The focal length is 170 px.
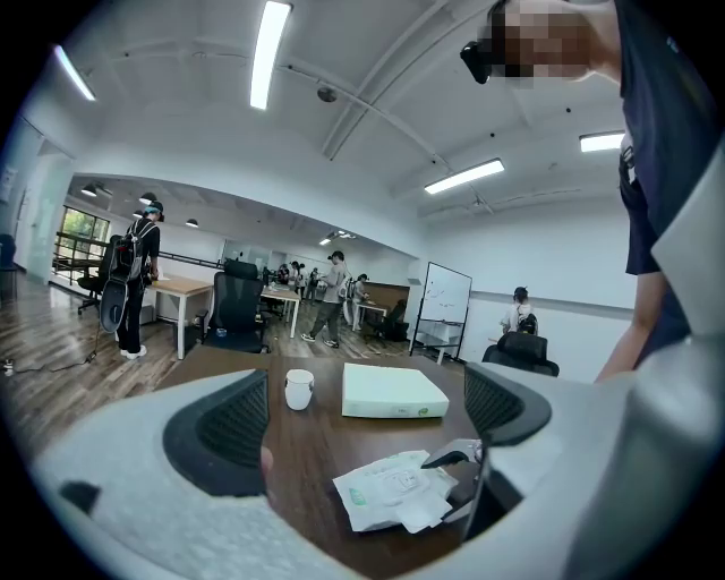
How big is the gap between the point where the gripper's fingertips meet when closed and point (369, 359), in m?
0.821

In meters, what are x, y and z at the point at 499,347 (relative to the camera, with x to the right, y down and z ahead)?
(0.929, 0.426, 1.006)

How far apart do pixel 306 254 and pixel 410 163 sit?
3790 mm

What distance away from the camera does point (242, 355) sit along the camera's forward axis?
581 millimetres

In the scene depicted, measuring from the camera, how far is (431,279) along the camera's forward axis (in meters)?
2.622

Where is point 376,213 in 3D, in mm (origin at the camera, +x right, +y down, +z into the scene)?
(184, -1566, 3456)

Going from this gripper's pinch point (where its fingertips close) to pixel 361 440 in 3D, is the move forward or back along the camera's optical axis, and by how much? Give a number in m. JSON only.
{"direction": "forward", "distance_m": 0.222}

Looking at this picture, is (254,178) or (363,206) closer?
(254,178)

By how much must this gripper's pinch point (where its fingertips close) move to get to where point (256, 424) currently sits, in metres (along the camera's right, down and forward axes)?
(-0.082, 0.038, -0.026)

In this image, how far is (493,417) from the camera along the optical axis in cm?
7.6

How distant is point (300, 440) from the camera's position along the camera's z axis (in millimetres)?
293

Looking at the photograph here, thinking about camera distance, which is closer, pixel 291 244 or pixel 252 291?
pixel 252 291

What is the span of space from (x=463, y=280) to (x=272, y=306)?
171.63 inches

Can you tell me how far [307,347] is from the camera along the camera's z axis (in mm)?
2622

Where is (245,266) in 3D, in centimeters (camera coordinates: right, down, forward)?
(-131.8, -22.1, 160.5)

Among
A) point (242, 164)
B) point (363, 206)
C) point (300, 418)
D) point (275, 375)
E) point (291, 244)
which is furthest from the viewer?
point (291, 244)

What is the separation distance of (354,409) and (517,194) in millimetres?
3822

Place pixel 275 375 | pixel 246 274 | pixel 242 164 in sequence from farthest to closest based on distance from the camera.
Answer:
pixel 242 164 > pixel 246 274 > pixel 275 375

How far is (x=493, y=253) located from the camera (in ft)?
9.331

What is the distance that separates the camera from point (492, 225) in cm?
289.7

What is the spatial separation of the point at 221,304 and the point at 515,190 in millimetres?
4536

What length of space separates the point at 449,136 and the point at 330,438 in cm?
329.2

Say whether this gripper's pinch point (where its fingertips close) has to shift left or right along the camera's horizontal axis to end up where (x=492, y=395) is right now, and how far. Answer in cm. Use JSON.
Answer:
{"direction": "right", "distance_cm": 6.9}

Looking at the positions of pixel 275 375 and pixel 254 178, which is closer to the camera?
pixel 275 375

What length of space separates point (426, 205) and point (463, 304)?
246.9 cm

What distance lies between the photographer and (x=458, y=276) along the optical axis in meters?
2.947

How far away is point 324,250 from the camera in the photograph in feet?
16.671
